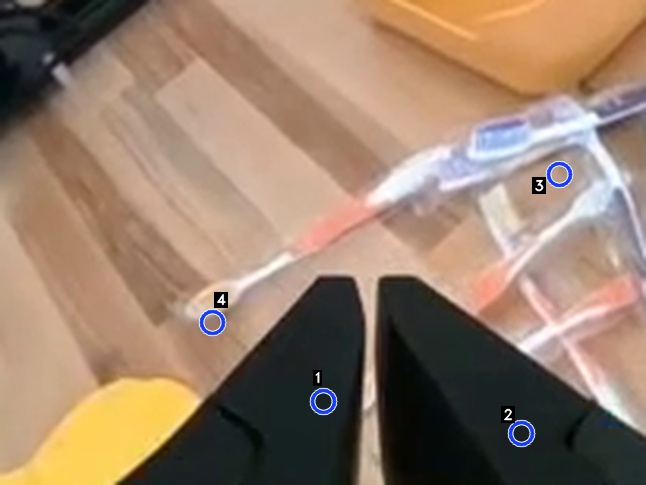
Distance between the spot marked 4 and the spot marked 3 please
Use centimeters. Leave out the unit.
20.0
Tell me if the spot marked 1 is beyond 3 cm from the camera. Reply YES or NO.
YES
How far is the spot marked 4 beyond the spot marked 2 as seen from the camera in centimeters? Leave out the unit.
49.0
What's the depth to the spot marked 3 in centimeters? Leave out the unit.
51.0
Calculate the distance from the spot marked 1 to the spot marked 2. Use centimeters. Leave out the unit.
1.4
